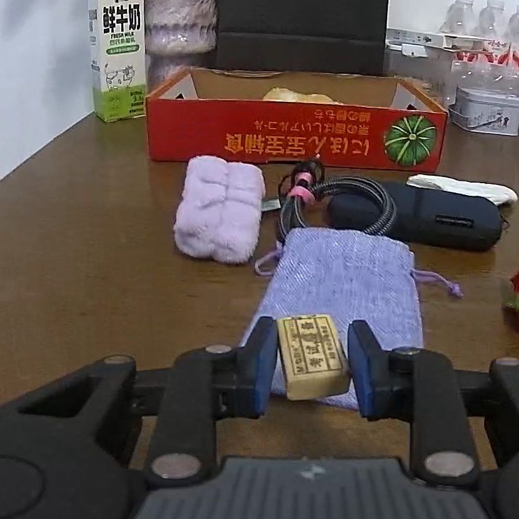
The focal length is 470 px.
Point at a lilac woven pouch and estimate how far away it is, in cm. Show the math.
Location: (349, 276)
Opposite edges: (269, 284), (417, 291)
Size in the image = √((417 - 269)² + (291 - 284)²) = 148 px
Physical size ≈ 9.4 cm
Distance from the camera = focal length · physical size / size in the image = 470 · 9.4 / 148 = 29.9 cm
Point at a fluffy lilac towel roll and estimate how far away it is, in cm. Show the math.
Location: (217, 222)
Opposite edges: (180, 202), (260, 218)
Size in the image = √((260 - 180)² + (218 - 202)²) = 82 px
Physical size ≈ 5.6 cm
Distance from the camera = focal length · physical size / size in the image = 470 · 5.6 / 82 = 32.1 cm
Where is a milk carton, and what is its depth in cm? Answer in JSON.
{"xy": [113, 5], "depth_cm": 57.6}
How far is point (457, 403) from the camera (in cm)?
7.9
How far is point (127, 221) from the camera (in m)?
0.37
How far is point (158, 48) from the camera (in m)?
0.65
